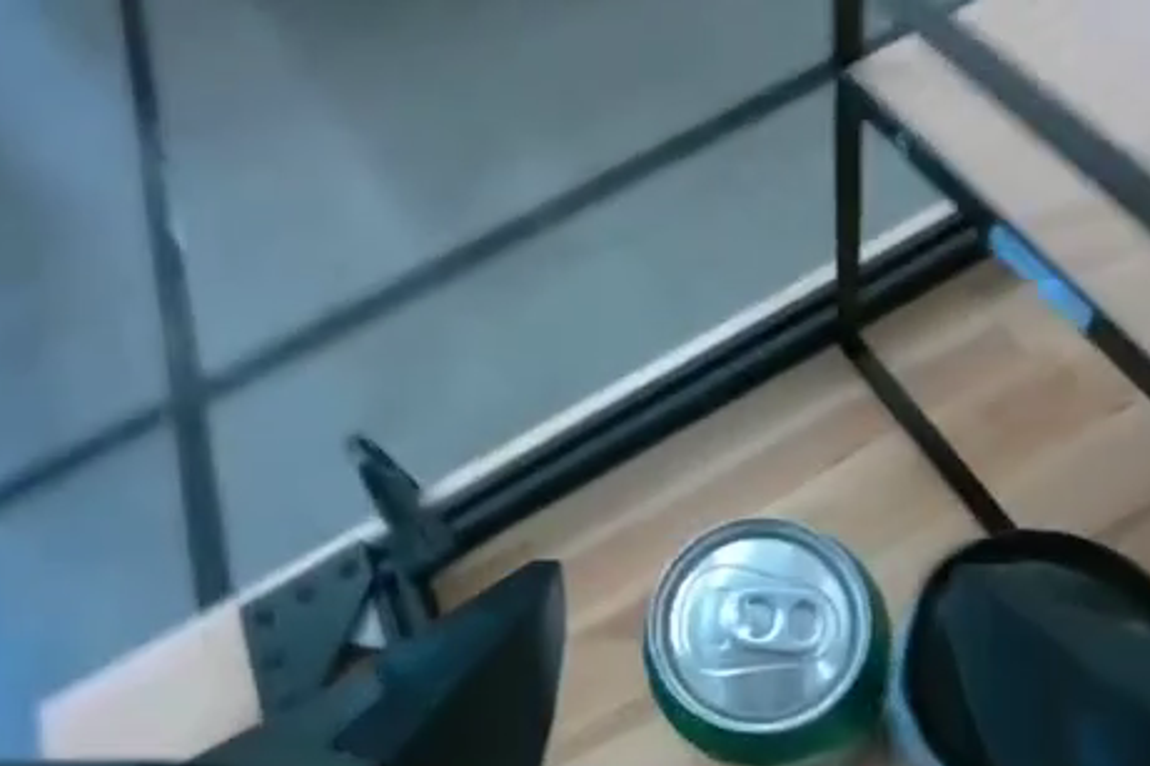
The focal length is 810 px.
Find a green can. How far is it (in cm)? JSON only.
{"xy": [767, 637], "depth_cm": 20.1}
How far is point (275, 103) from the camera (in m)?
2.028
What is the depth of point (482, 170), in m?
1.750
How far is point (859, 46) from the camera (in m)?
0.252
